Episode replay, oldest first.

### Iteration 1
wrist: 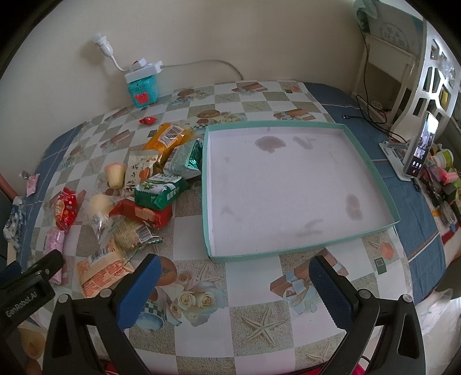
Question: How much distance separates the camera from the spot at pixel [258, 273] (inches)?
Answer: 7.7

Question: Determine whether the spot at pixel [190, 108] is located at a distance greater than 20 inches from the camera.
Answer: no

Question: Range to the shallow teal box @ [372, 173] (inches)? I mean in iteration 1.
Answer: 9.7

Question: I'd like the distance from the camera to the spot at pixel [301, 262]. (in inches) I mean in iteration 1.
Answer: 7.8


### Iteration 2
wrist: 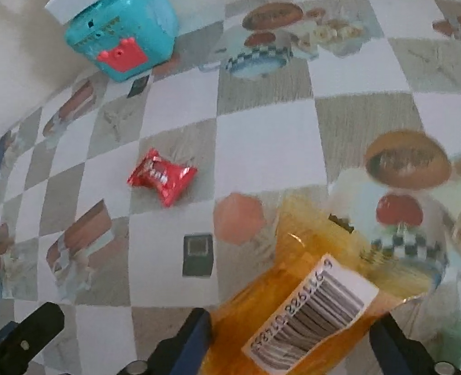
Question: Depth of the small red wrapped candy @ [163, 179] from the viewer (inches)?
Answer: 6.6

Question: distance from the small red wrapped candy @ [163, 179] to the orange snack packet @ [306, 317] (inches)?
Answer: 4.6

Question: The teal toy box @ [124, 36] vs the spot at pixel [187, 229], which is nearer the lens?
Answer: spot at pixel [187, 229]


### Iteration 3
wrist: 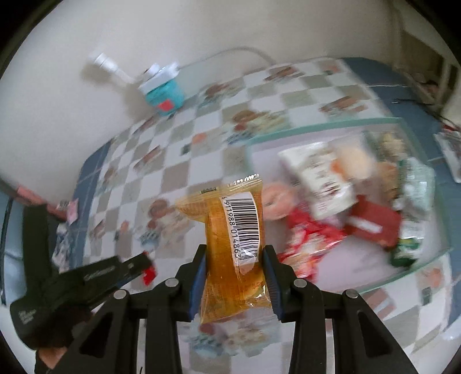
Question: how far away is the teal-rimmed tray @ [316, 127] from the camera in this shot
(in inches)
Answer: 9.1

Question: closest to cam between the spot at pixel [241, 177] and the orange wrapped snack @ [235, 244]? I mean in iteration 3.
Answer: orange wrapped snack @ [235, 244]

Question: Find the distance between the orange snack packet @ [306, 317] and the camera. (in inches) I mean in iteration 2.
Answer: 3.6

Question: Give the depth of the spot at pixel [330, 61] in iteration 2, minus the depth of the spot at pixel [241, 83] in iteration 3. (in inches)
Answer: -7.8

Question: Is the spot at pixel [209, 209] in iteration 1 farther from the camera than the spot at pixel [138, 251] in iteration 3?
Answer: no

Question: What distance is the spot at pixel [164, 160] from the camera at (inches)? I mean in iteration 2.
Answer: 7.1

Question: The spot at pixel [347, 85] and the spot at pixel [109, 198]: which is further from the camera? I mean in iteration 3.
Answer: spot at pixel [109, 198]

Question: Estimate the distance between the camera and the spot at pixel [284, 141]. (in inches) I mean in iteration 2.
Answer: 6.6

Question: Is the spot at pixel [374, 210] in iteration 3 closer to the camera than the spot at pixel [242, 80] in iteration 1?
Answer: yes

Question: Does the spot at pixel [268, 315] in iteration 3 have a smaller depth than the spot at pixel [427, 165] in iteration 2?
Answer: no

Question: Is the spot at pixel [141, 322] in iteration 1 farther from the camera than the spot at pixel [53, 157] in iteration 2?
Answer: no

